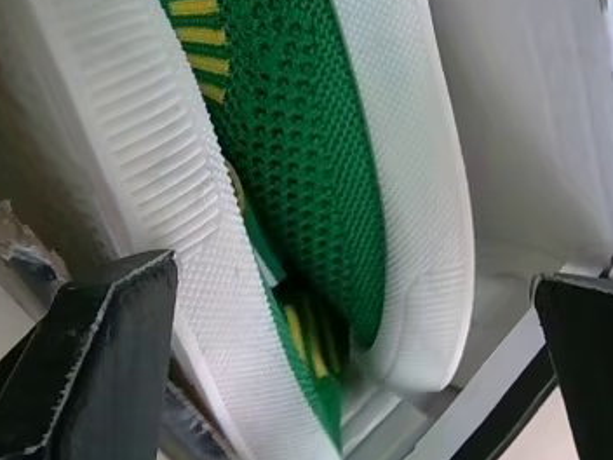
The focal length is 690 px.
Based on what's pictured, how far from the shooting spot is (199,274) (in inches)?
4.19

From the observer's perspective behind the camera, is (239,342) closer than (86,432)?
No

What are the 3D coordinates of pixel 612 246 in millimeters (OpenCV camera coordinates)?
(72, 4, 161)

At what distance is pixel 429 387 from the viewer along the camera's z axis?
0.15 metres

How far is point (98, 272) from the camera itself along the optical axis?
3.30 inches

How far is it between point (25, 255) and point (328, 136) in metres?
0.05

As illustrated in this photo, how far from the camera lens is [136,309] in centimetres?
7.9

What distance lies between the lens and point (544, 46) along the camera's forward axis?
0.14 m

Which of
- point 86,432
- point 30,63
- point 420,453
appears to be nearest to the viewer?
point 86,432

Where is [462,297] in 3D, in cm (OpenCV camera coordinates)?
(3.1, 1.3, 13.5)

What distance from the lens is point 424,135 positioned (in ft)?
0.41

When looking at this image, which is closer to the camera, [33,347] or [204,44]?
[33,347]

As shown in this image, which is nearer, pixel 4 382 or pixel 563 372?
pixel 4 382

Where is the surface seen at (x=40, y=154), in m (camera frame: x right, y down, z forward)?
(-0.037, -0.011, 0.097)

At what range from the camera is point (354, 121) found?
120 millimetres

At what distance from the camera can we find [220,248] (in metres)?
0.11

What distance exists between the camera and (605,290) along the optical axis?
0.08 m

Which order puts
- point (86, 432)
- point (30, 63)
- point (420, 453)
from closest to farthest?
1. point (86, 432)
2. point (30, 63)
3. point (420, 453)

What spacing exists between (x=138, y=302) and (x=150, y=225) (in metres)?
0.02

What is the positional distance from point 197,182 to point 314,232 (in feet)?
0.11

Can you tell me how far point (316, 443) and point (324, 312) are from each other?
0.03m

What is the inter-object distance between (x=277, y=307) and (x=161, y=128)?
0.144 feet
